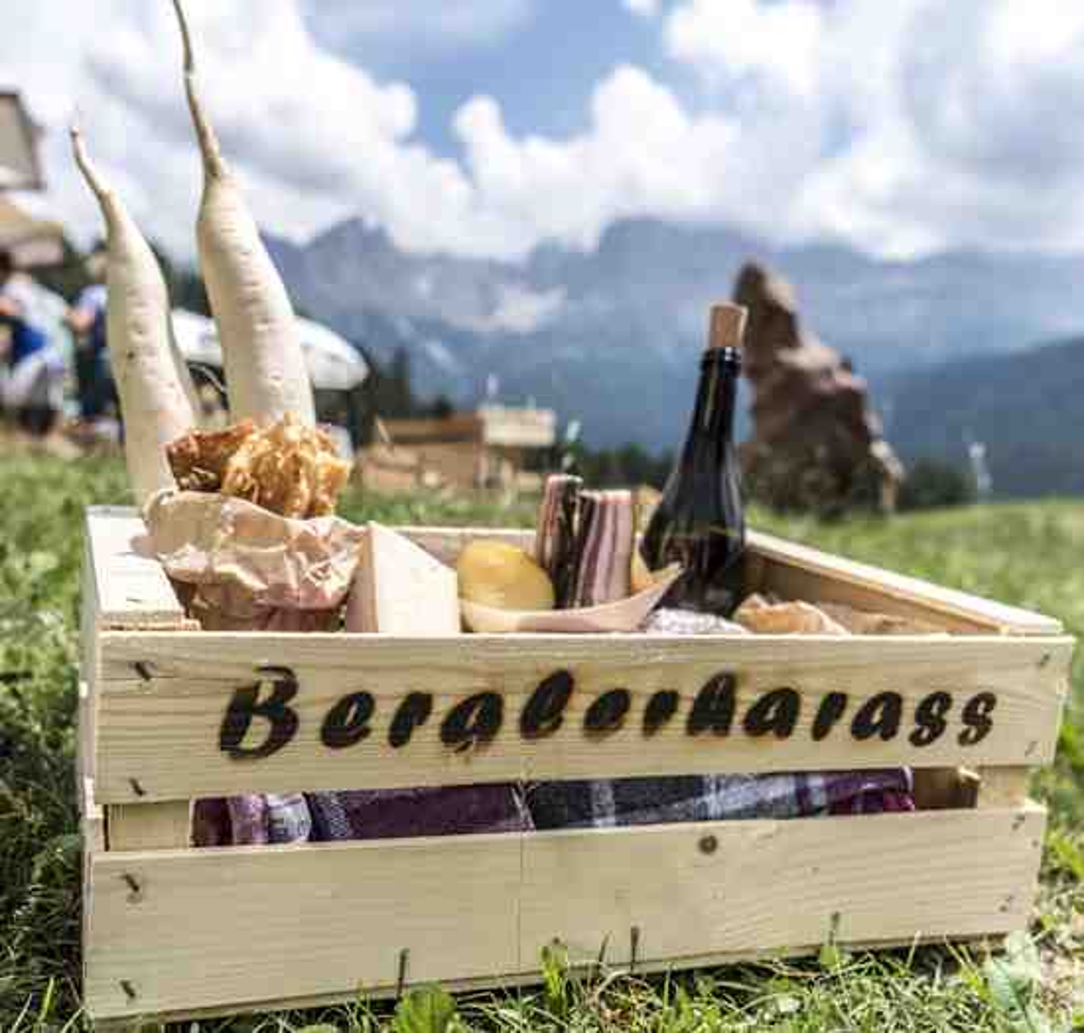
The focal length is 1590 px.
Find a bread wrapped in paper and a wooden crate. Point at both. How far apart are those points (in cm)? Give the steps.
Bread wrapped in paper: pixel (253, 562), depth: about 78.2 cm
Wooden crate: pixel (544, 880), depth: about 78.6 cm
Difference in the image plane: about 21.2 cm
Depth difference = 78.6 - 78.2 = 0.4 cm
Distance = sqrt(difference in the image plane^2 + depth difference^2) = sqrt(21.2^2 + 0.4^2) = 21.2 cm
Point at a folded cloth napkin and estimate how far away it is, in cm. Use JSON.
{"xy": [716, 797], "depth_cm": 84.2}
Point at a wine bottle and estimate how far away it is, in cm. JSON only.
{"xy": [708, 487], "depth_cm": 106.7}
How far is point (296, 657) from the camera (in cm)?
71.8
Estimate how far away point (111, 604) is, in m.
0.701
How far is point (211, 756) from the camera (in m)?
0.713
